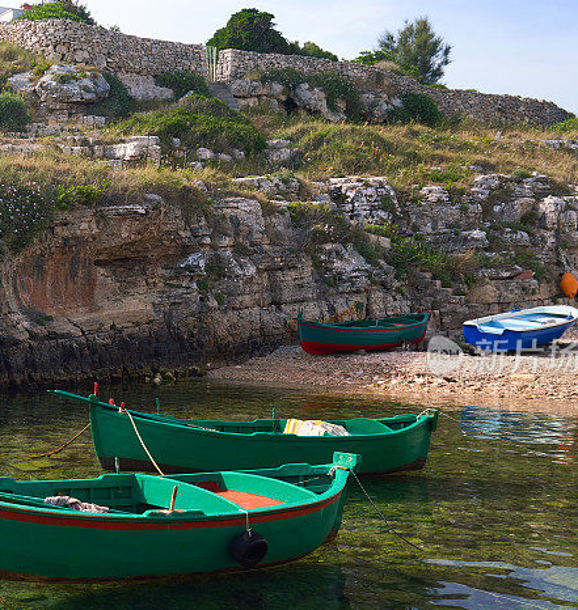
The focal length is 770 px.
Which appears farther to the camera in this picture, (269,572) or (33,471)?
(33,471)

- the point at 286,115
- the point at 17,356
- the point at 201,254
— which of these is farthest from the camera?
the point at 286,115

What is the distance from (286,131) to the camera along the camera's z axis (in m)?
36.4

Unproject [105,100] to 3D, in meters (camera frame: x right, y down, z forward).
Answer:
(-8.26, -9.19, 34.68)

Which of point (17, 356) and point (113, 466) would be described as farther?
point (17, 356)

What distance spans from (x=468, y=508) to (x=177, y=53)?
3364 cm

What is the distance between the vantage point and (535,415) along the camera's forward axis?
1809 cm

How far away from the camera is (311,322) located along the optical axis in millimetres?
25086

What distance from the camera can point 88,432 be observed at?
50.5 feet

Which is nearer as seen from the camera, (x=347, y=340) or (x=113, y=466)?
(x=113, y=466)

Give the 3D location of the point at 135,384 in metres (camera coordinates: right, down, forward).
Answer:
(-4.39, 2.27, 21.71)

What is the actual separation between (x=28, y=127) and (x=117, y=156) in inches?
205

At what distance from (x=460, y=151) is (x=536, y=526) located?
30.3 meters

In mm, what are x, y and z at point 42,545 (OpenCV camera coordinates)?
(-2214, 2165, 6662)

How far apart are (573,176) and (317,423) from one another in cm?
2883

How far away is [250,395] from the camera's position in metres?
19.9

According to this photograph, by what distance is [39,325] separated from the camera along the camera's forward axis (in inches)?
833

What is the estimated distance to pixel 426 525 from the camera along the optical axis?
1005cm

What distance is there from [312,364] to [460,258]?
30.9 ft

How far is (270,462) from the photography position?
11058 millimetres

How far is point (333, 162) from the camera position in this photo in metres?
33.9

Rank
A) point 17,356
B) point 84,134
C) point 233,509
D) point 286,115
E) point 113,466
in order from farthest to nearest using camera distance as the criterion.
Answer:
point 286,115
point 84,134
point 17,356
point 113,466
point 233,509

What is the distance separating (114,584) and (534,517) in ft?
19.3
